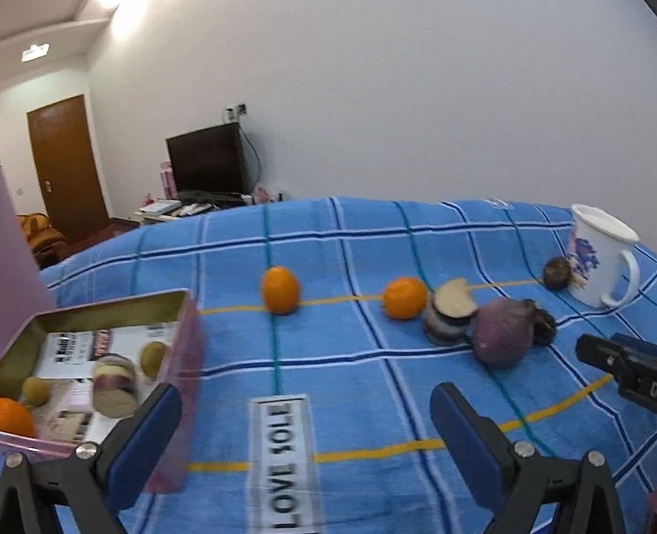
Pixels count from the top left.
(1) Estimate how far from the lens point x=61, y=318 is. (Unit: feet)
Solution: ~0.7 feet
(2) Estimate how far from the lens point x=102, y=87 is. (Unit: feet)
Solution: ~7.9 feet
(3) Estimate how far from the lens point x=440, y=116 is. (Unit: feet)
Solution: ~3.6 feet
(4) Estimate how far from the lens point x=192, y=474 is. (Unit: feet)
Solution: ~0.4 feet
